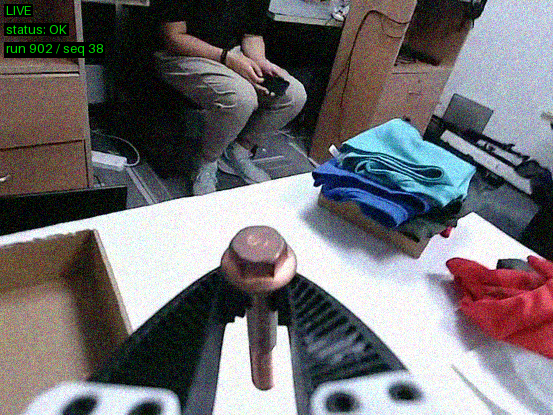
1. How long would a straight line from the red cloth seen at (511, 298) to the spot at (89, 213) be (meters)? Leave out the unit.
0.962
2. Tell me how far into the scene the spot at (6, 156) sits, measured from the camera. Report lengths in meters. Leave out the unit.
1.014
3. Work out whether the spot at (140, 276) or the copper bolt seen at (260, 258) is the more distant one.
spot at (140, 276)
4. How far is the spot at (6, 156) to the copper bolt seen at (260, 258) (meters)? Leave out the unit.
1.151
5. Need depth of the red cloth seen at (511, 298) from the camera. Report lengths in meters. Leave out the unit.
0.371
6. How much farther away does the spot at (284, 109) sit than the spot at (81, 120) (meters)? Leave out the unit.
0.534
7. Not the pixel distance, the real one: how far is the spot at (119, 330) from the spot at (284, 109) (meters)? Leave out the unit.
1.404
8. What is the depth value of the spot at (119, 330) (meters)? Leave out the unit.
0.294
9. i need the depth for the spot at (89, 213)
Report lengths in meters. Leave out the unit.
1.017
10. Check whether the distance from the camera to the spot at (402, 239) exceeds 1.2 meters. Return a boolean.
False
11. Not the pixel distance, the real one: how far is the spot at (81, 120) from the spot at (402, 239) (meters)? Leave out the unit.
0.942
